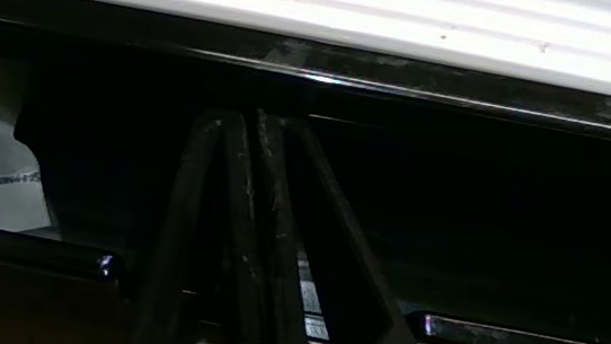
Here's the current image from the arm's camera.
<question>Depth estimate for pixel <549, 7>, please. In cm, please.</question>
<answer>I'd estimate 11.9 centimeters.</answer>
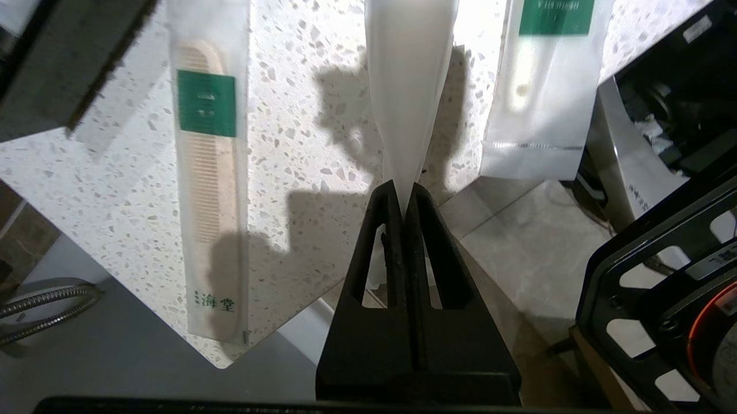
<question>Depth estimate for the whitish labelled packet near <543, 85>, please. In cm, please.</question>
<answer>I'd estimate 15.1 centimeters.</answer>
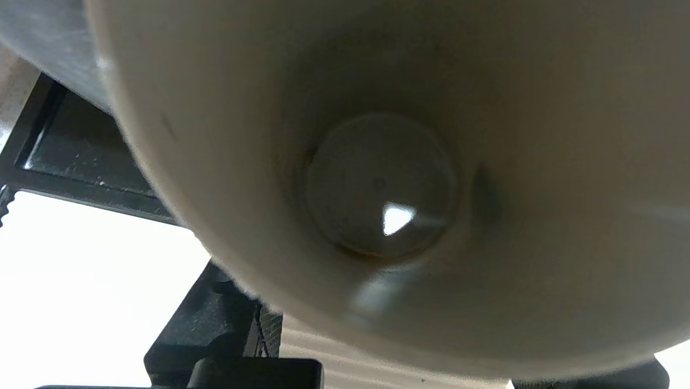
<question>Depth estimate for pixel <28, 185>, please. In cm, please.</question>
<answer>I'd estimate 14.8 centimeters.</answer>
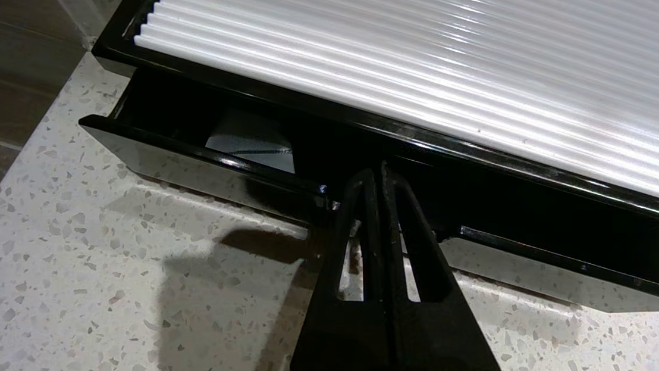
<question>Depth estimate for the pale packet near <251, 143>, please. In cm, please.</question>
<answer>I'd estimate 15.0 centimeters.</answer>
